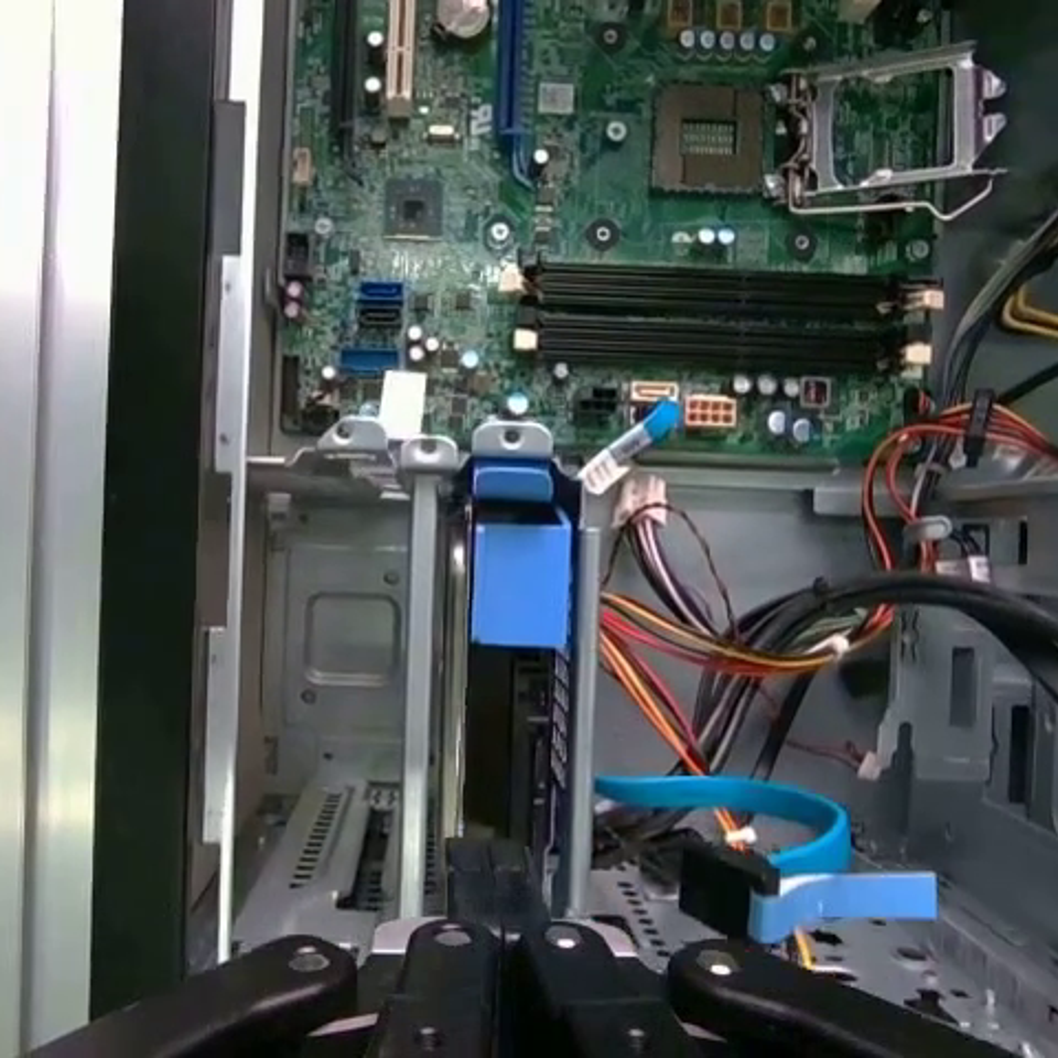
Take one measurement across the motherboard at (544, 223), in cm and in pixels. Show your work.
Real size ≈ 24.6 cm
Edges: (284, 218), (932, 232)
Apparent size = √((932 - 284)² + (232 - 218)²) = 648 px
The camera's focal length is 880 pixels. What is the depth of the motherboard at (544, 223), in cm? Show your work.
Distance from the camera = focal length · real size / apparent size = 880 · 24.6 / 648 = 33.4 cm
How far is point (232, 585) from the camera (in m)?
0.181
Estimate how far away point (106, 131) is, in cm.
34.7
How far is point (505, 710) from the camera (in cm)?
19.5
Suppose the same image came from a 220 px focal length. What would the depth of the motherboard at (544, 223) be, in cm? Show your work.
Distance from the camera = focal length · real size / apparent size = 220 · 24.6 / 648 = 8.4 cm
